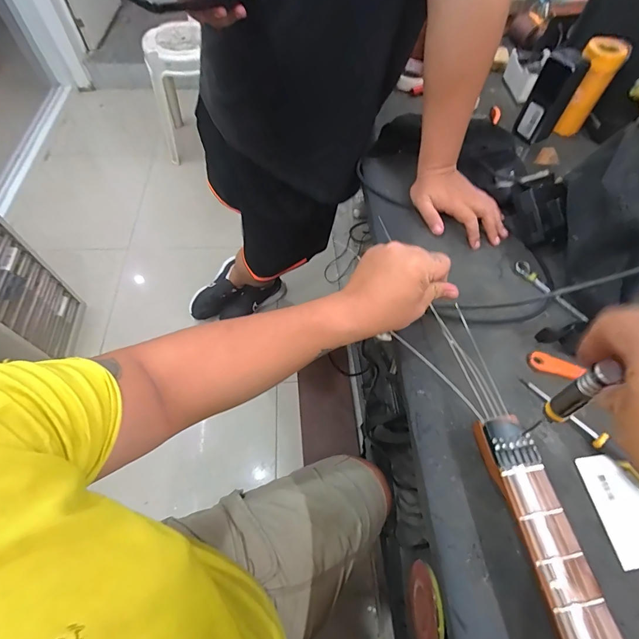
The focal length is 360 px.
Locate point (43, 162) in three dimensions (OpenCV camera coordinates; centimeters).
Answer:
(-137.9, -78.1, 188.6)

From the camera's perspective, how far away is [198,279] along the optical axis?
1.609m

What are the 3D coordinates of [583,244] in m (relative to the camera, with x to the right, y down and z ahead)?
(0.320, -0.089, 0.431)

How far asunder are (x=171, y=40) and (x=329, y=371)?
4.909 feet

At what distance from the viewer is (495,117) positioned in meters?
0.695

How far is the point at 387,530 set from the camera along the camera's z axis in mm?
666

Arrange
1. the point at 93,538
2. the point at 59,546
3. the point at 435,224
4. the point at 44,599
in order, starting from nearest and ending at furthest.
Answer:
1. the point at 44,599
2. the point at 59,546
3. the point at 93,538
4. the point at 435,224

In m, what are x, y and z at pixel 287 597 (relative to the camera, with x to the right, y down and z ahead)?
(-0.041, 0.370, 0.467)

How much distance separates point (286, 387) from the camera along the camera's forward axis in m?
1.225

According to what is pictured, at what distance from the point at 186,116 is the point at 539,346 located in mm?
2144

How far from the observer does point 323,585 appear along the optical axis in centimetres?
50.0

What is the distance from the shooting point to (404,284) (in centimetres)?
36.3

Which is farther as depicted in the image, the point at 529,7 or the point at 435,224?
the point at 529,7

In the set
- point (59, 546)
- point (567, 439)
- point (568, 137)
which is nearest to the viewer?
point (59, 546)

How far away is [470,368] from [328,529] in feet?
1.045

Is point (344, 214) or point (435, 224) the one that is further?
point (344, 214)

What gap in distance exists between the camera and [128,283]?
1.550m

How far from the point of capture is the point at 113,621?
19.7 centimetres

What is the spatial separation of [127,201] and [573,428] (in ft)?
6.256

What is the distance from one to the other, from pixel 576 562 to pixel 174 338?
431mm

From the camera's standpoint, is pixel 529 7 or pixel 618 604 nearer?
pixel 618 604

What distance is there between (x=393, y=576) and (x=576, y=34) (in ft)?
3.510

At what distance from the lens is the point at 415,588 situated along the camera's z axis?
1.768 ft
